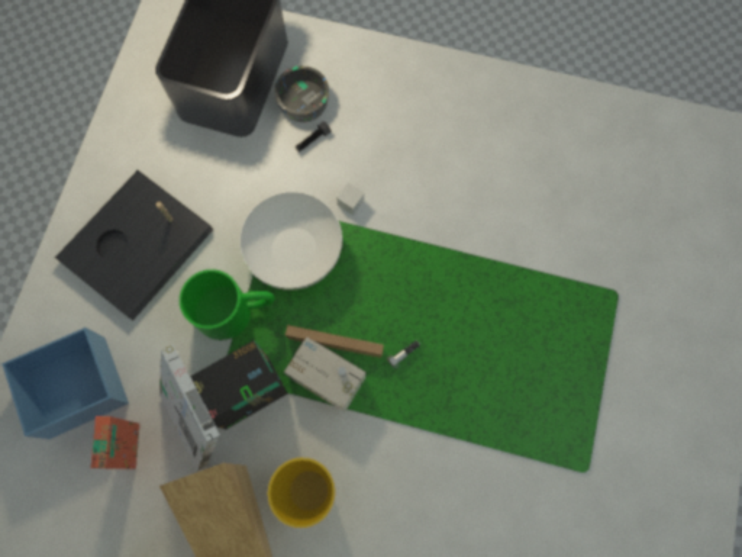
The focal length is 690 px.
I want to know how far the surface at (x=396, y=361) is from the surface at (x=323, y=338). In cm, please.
9.6 centimetres

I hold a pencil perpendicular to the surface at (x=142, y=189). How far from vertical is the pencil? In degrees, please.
0 deg

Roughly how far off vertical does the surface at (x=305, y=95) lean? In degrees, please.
90 deg

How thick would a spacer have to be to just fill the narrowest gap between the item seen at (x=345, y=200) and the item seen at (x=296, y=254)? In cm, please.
2.4 centimetres

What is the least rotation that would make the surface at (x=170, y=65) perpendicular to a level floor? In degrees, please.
0 deg

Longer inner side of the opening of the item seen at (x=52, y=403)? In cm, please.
10.0 centimetres

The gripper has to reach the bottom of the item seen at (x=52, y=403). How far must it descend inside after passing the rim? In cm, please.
6.2 centimetres

